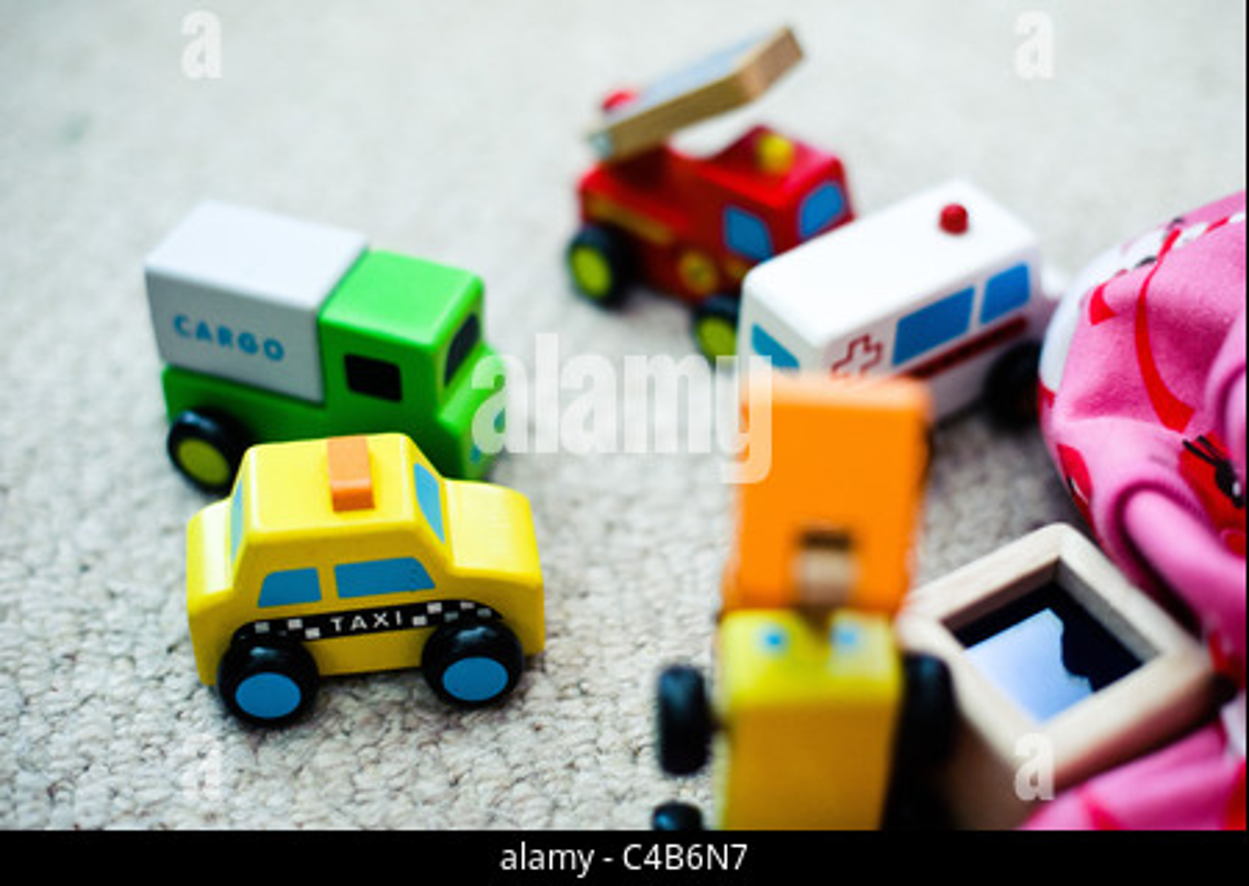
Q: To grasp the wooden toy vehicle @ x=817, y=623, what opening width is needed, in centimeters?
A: 3.5
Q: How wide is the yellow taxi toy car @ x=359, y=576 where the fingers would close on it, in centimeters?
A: 4.5
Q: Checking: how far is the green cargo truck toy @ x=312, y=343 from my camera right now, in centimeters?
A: 45.9
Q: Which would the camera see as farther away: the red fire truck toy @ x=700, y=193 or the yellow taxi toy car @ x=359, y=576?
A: red fire truck toy
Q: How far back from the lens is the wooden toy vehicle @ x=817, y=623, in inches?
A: 14.3
